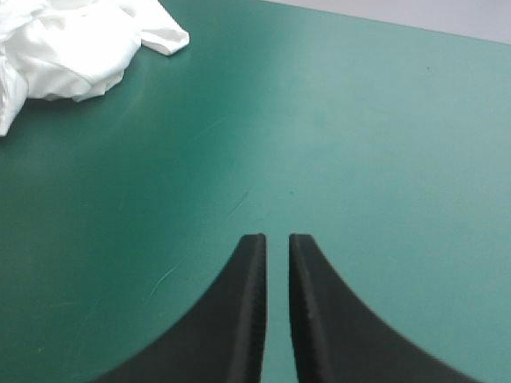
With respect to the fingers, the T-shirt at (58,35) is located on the left.
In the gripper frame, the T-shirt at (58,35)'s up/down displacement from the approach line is 3.2 centimetres up.
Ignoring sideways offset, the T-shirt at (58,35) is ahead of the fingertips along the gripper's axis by 29.0 centimetres.
